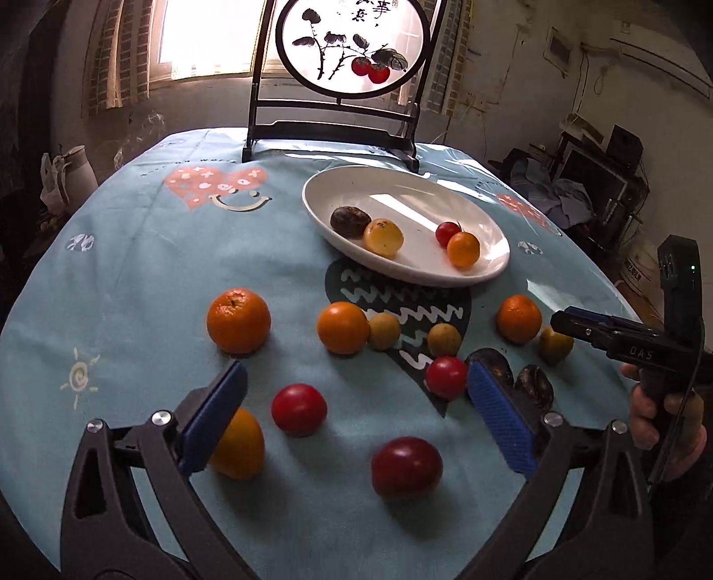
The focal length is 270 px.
Euclidean the table at 133,276–the spot at 322,296 ... 179 mm.
the orange at 239,441 depth from viewpoint ... 105 mm.
camera-to-plate at 401,188 distance ... 405 mm.
depth difference (the painted screen at 351,67 farther than the table at 133,276) ... 231 mm.
3D distance between the plate at 401,188 and the spot at 436,187 ... 57 mm.
measured distance the orange at 239,441 to the painted screen at 351,67 ... 592 mm.
closer to viewer the spot at 436,187 vs the spot at 179,192 ... The spot at 179,192.
the spot at 525,155 / the spot at 452,109 distance ... 455 mm.
